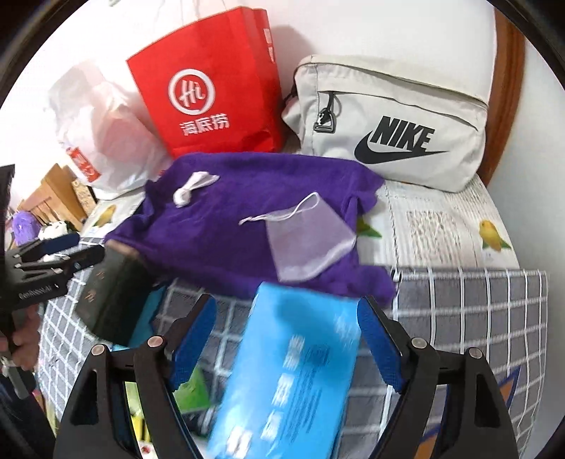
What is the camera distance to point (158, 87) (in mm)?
250

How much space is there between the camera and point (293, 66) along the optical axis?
31.5 cm

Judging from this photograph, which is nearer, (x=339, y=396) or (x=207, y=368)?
(x=339, y=396)

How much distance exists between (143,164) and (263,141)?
256 mm

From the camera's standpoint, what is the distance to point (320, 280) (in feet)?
0.685

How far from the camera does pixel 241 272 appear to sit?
0.781 ft

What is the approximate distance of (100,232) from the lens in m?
0.340

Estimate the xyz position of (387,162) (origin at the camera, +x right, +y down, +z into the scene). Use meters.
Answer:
(0.144, -0.111, 0.275)

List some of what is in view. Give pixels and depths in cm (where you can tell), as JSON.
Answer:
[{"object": "bed", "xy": [459, 318], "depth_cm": 16.8}, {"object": "blue box", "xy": [293, 364], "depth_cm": 13.2}, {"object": "beige pouch bag", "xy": [395, 123], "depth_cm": 23.9}, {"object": "mesh pouch", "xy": [308, 243]}]

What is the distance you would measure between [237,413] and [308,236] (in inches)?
7.43

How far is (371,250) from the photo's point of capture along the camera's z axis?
0.796 feet

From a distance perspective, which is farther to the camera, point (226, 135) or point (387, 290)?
point (226, 135)

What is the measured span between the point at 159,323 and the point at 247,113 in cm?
32.2

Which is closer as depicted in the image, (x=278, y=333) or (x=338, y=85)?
(x=278, y=333)

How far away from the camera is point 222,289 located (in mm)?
222

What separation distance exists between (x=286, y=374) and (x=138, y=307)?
0.214 metres

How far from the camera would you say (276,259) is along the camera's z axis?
0.238 m

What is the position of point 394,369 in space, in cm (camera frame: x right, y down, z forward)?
(4.0, 4.7, 6.2)
